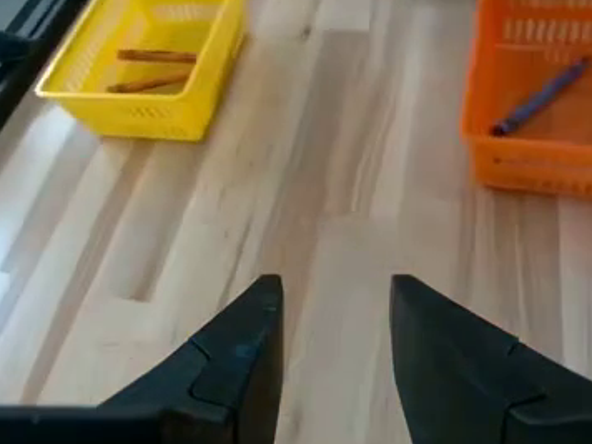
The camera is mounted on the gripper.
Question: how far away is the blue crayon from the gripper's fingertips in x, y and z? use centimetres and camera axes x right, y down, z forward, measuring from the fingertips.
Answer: (15.8, -9.7, 23.0)

